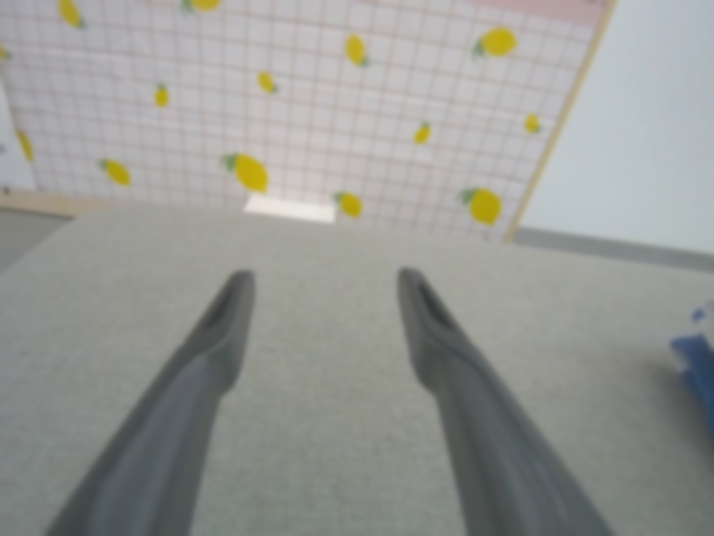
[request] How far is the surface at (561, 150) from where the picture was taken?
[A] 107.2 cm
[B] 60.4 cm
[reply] [A]
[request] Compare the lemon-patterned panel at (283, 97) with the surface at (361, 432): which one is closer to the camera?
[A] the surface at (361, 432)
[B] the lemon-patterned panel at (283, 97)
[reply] [A]
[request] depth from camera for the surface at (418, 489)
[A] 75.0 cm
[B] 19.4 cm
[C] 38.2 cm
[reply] [B]
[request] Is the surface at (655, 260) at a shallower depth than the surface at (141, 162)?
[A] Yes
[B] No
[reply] [B]
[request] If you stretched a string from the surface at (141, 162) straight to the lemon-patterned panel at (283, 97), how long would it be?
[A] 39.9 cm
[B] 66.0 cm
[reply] [A]
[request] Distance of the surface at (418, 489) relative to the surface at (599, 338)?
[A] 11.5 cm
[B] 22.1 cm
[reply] [B]
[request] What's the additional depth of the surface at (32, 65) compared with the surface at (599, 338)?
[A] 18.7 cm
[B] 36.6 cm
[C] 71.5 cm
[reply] [B]
